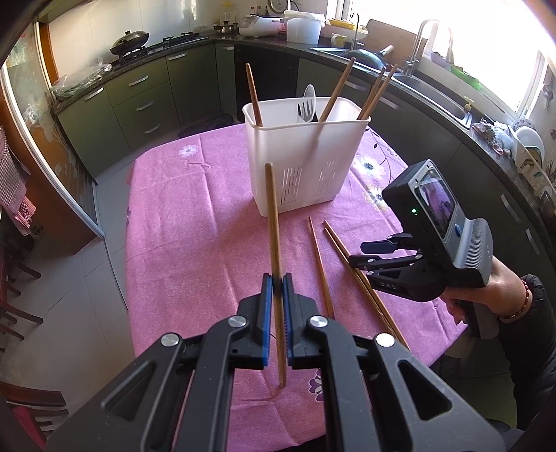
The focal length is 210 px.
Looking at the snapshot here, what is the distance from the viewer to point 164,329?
0.742 feet

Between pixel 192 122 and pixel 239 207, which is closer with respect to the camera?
pixel 239 207

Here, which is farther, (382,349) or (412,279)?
(412,279)

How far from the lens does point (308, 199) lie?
1.031 feet

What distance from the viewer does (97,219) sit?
1.067m

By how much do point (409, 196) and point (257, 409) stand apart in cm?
26.8

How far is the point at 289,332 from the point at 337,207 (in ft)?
0.953

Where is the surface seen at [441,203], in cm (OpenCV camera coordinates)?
(14.4, -2.2, 14.3)

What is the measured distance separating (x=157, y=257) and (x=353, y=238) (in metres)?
0.294

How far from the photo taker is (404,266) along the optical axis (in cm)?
18.9

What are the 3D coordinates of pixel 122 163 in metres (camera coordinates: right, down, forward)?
(-1.267, -0.533, 1.372)

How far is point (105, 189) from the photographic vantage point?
1.272m

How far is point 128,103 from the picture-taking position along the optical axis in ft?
3.476

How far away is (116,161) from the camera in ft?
4.333

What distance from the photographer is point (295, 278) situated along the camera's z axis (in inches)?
10.82

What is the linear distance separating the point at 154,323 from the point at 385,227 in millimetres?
376

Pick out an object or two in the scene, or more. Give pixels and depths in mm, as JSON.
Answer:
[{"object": "pink tabletop", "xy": [195, 223], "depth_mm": 312}, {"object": "white utensil basket", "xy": [302, 163], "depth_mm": 243}]

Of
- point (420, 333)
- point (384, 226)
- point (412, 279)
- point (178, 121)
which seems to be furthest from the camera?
point (178, 121)
